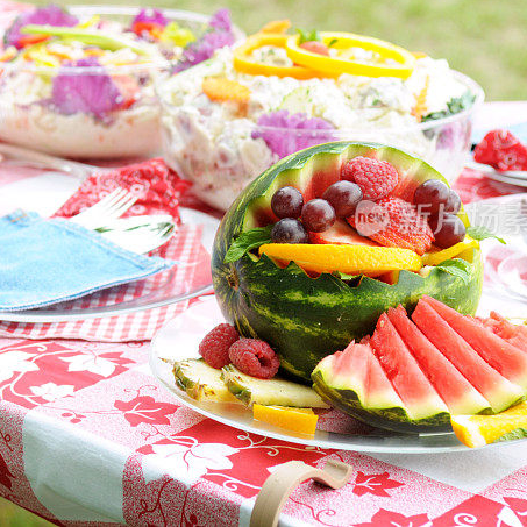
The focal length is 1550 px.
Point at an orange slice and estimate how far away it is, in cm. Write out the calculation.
Position in the image: (344, 257)
Edges: (261, 253), (421, 262)
Apparent size = sqrt((421 - 261)^2 + (262 - 253)^2) = 160 px
Real size: about 9.7 cm
Distance from the camera = focal length * real size / apparent size = 1550 * 9.7 / 160 = 94.0 cm
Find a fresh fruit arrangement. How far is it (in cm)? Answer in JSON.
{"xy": [404, 377], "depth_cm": 90.1}
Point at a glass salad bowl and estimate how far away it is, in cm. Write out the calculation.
Position in the image: (305, 118)
Edges: (163, 127), (482, 101)
Apparent size = sqrt((482 - 163)^2 + (127 - 101)^2) = 320 px
Real size: about 25.6 cm
Distance from the camera = focal length * real size / apparent size = 1550 * 25.6 / 320 = 124.0 cm
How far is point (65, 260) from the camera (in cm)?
112.8
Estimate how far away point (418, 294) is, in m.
0.938
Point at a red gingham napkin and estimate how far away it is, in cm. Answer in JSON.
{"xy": [86, 327], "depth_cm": 107.5}
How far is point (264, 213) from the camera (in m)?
0.976
